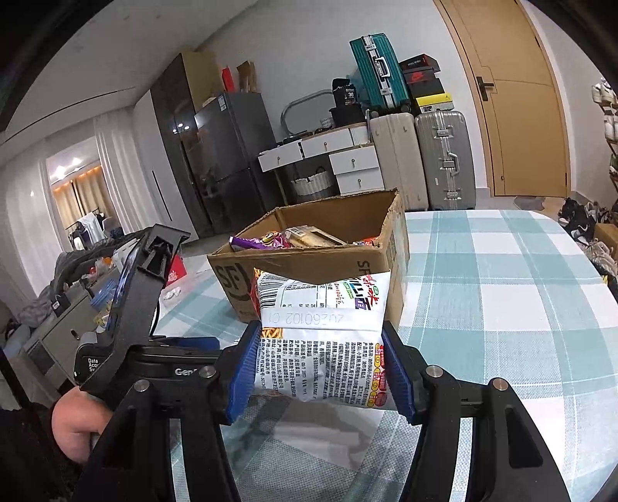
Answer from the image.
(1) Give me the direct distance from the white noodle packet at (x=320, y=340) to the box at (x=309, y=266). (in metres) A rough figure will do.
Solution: 0.11
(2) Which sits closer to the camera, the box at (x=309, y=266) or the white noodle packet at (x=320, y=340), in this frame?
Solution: white noodle packet
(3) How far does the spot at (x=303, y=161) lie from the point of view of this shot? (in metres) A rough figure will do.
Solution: 2.07
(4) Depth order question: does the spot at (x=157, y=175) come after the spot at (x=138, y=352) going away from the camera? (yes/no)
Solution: yes
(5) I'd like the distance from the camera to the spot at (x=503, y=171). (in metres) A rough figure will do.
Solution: 1.56
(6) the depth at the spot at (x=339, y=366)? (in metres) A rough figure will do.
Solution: 0.10
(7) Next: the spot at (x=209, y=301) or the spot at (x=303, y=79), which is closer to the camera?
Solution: spot at (x=209, y=301)
